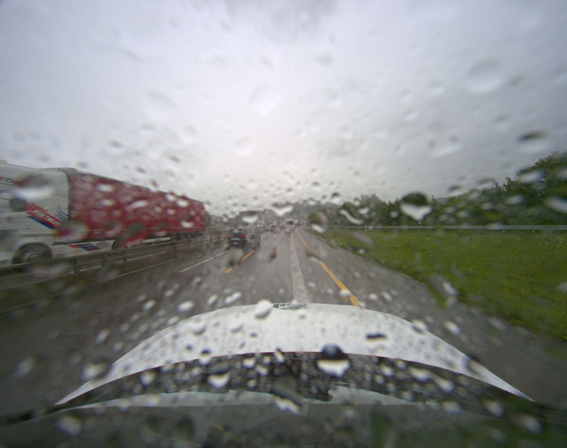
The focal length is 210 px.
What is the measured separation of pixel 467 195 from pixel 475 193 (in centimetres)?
144

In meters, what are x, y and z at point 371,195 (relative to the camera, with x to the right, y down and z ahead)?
(21.56, -6.83, 54.12)

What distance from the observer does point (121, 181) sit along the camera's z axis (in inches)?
457

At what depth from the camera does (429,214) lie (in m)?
33.4

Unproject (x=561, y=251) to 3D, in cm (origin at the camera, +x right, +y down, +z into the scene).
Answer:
(936, 98, 725)

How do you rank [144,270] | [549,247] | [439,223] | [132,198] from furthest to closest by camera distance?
[439,223], [132,198], [549,247], [144,270]

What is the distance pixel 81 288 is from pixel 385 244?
15122mm

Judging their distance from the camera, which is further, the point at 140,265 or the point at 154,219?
the point at 154,219

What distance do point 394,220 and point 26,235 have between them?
4385 centimetres

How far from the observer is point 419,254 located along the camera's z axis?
10638mm

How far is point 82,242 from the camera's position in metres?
9.82

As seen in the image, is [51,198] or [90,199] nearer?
[51,198]

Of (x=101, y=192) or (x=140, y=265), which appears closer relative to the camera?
(x=140, y=265)

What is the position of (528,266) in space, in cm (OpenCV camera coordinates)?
(633, 114, 557)

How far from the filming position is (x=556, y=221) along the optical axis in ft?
63.0

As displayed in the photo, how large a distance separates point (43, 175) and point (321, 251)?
482 inches

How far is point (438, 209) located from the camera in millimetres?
32629

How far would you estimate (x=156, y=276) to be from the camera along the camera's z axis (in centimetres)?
807

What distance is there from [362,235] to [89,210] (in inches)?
843

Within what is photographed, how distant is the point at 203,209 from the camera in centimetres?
2235

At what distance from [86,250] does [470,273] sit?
14.8 meters

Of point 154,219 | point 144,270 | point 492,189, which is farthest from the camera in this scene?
point 492,189

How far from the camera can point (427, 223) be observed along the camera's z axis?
106 feet
